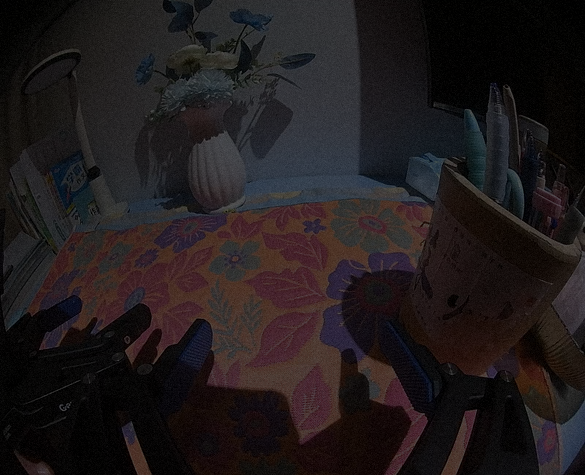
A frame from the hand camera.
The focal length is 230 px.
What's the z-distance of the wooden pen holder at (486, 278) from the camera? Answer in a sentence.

The camera is separated from the wooden pen holder at (486, 278) by 7 cm.

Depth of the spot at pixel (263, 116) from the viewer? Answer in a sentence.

In this image, the depth of the spot at pixel (263, 116) is roughly 38 cm.

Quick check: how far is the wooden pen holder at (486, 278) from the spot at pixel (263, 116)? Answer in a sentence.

Between the wooden pen holder at (486, 278) and the spot at pixel (263, 116), the distance is 42 cm.

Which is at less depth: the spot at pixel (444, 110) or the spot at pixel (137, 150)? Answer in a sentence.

Between the spot at pixel (444, 110) and the spot at pixel (137, 150), the one that comes first in depth is the spot at pixel (444, 110).

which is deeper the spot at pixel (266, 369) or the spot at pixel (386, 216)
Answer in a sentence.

In terms of distance to the camera, between the spot at pixel (266, 369) and the spot at pixel (386, 216) the larger belongs to the spot at pixel (386, 216).

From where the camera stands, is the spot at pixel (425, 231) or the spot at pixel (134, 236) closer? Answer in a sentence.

The nearer to the camera, of the spot at pixel (425, 231) and the spot at pixel (134, 236), is the spot at pixel (425, 231).

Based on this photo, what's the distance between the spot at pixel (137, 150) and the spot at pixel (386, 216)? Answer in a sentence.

The straight-line distance between the spot at pixel (137, 150) and the spot at pixel (386, 216) is 54 cm.

